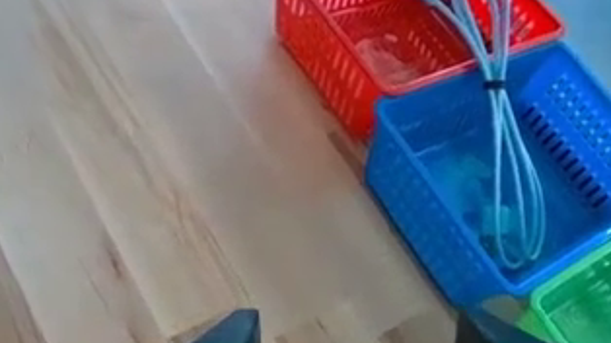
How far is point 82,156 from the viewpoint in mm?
311

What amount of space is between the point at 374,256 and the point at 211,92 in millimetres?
128

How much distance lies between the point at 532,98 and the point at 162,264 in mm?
249

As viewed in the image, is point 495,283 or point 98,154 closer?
point 495,283

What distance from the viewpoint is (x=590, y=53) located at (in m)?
2.098

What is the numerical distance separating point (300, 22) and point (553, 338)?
0.213 m

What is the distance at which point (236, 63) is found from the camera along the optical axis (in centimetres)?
37.5

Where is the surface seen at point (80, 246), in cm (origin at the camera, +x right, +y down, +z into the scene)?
(-10.2, 3.4, 28.5)

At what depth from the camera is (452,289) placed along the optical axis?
31.5 centimetres

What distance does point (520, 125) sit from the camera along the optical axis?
40.4 centimetres

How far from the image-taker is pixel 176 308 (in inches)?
11.09

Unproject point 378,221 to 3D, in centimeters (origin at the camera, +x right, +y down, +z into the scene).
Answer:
(4.0, 2.8, 34.3)

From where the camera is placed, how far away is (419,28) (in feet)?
1.433

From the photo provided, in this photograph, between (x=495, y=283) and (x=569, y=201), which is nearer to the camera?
(x=495, y=283)

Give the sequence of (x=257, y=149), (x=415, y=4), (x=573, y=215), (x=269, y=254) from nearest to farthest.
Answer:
(x=269, y=254), (x=257, y=149), (x=573, y=215), (x=415, y=4)

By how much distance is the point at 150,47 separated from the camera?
1.187 ft

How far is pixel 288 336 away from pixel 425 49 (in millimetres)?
226
